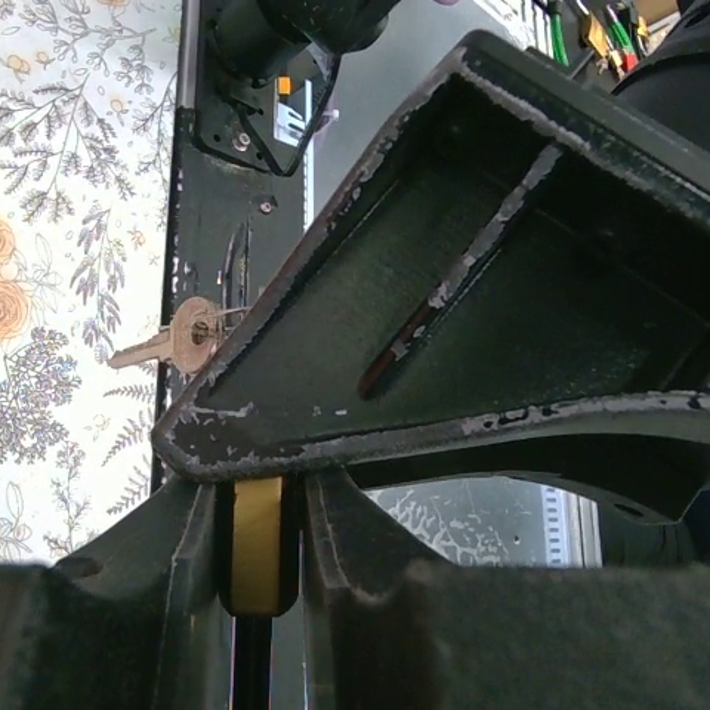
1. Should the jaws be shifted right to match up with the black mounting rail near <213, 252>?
No
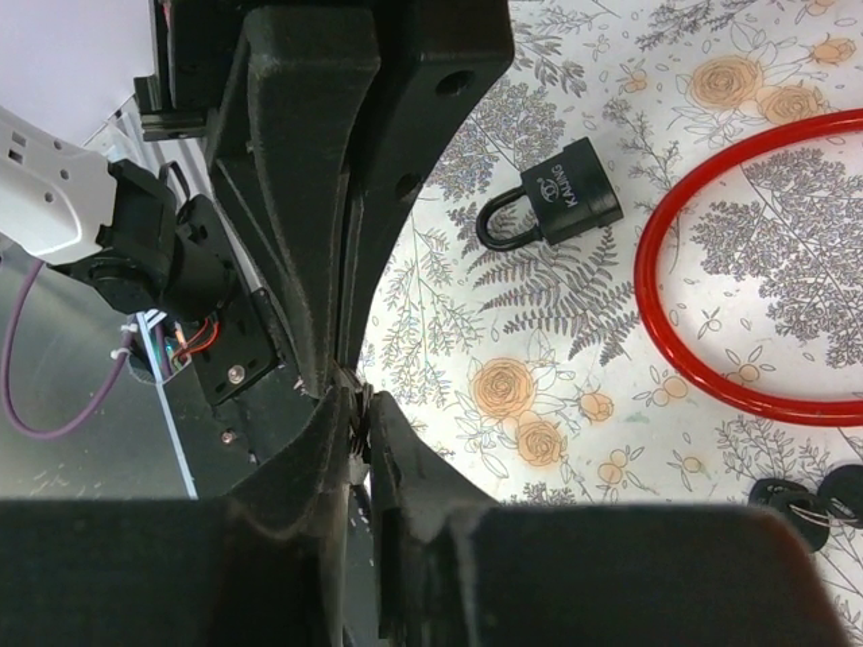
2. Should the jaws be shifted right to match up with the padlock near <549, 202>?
Yes
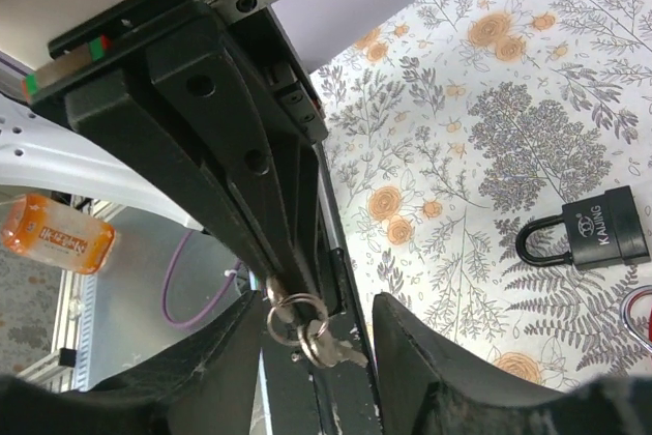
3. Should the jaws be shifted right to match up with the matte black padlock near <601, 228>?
Yes
